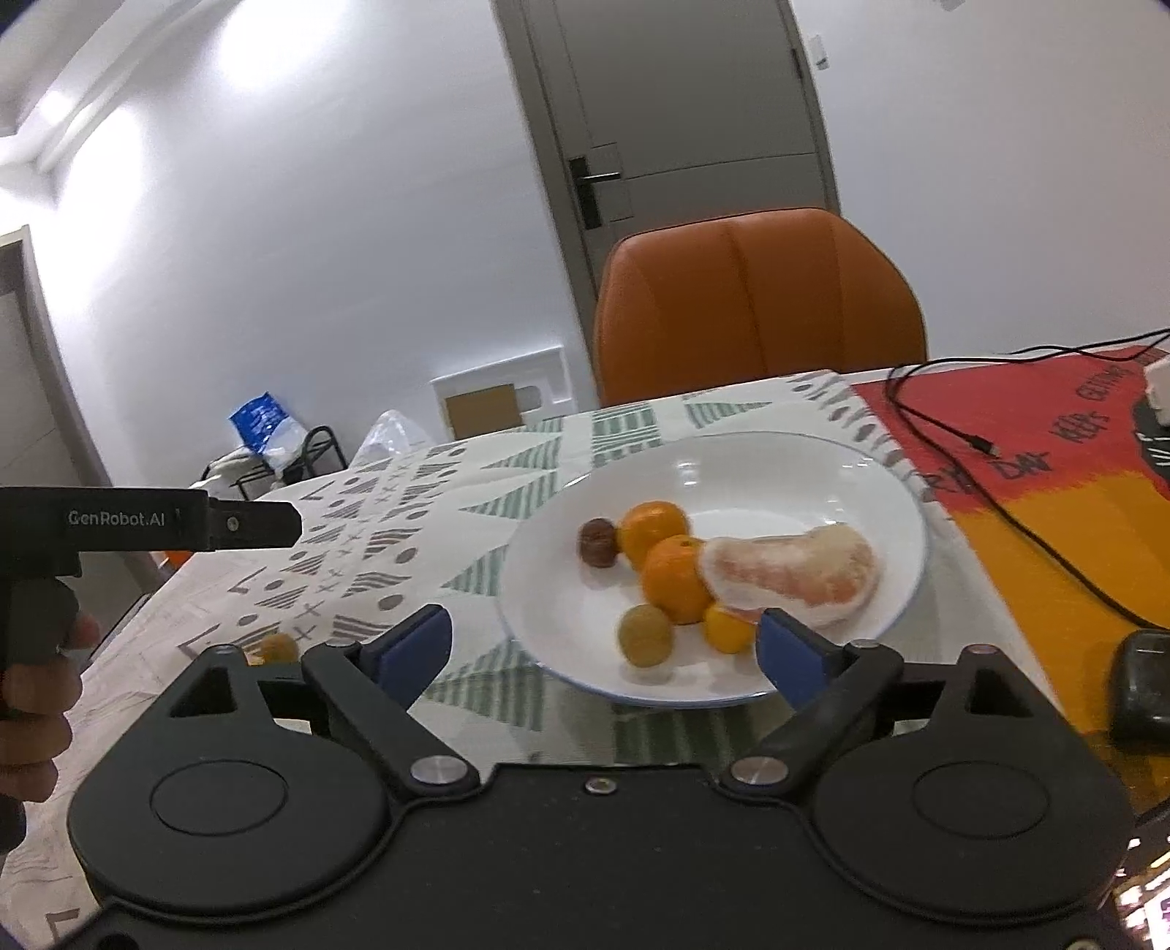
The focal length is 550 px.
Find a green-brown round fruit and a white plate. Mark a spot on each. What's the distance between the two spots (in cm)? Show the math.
Green-brown round fruit: at (643, 628), depth ~ 22.5 cm
White plate: at (737, 483), depth ~ 31.6 cm
Difference in the image plane ~ 8.7 cm
Depth difference = 31.6 - 22.5 = 9.1 cm
Distance = sqrt(difference in the image plane**2 + depth difference**2) = sqrt(8.7**2 + 9.1**2) = 12.6 cm
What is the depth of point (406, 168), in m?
1.449
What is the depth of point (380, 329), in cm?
170.5
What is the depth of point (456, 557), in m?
0.346
